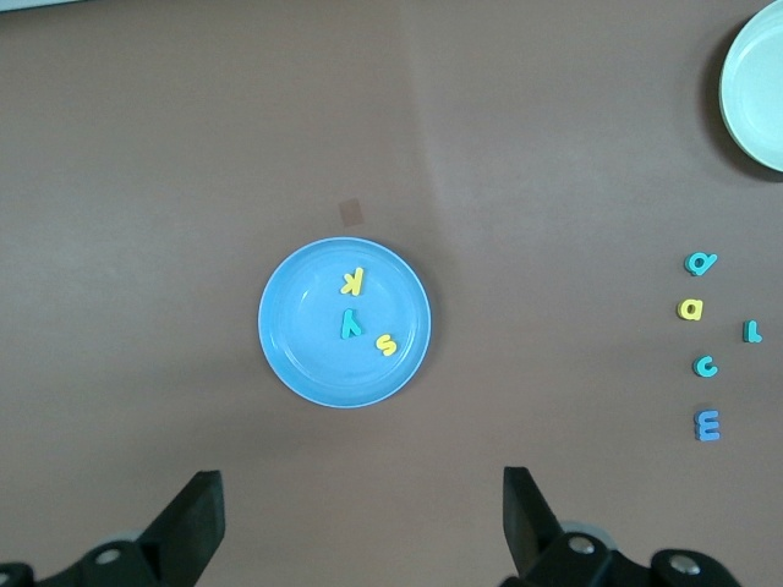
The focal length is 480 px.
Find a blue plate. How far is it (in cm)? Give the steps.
Location: (300, 336)
Opposite edges: (258, 322), (431, 322)
Size in pixels = 431 - 258 = 173 px
Actual size: about 19.9 cm
Depth = focal length * actual size / size in pixels = 480 * 19.9 / 173 = 55.2 cm
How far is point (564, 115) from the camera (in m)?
0.547
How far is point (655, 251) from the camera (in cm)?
55.8
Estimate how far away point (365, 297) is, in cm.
56.1
